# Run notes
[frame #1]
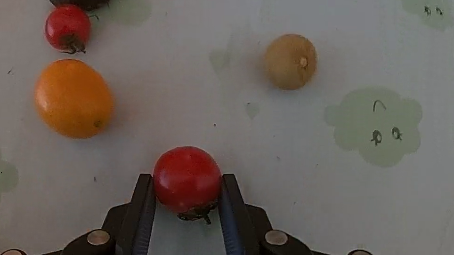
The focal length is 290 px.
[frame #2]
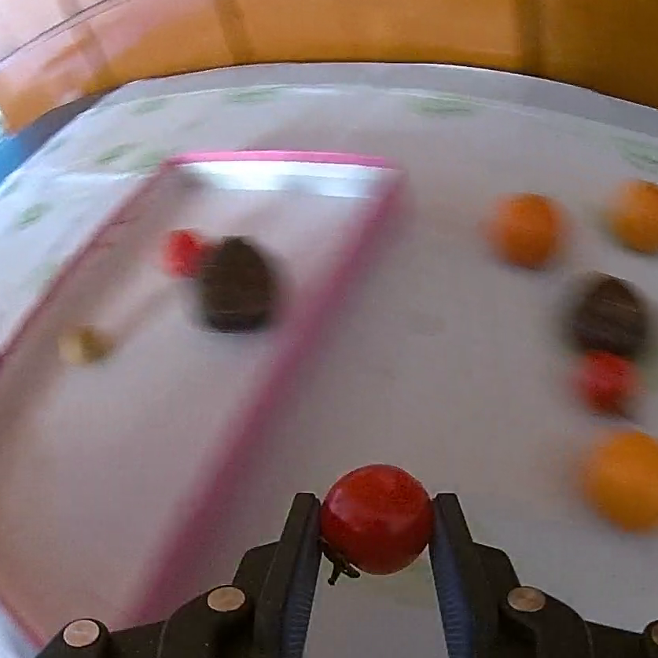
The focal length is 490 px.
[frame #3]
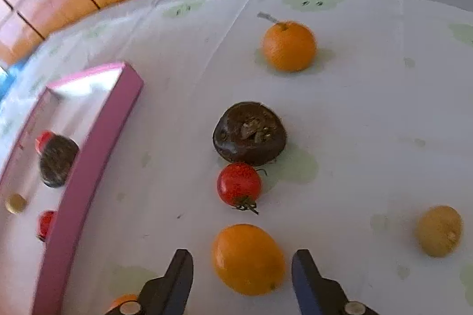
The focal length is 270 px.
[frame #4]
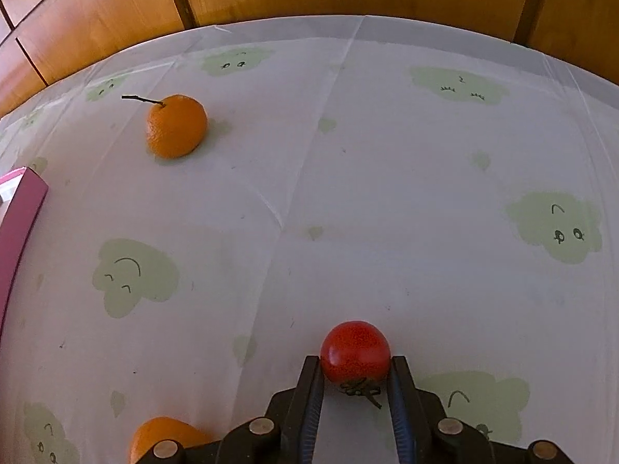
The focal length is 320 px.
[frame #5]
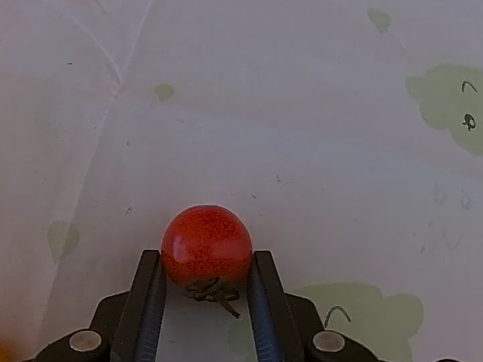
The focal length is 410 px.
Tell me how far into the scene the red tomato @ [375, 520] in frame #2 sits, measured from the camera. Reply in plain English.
Seen from the camera, the red tomato @ [375, 520] in frame #2 lies at a depth of 10.6 cm.
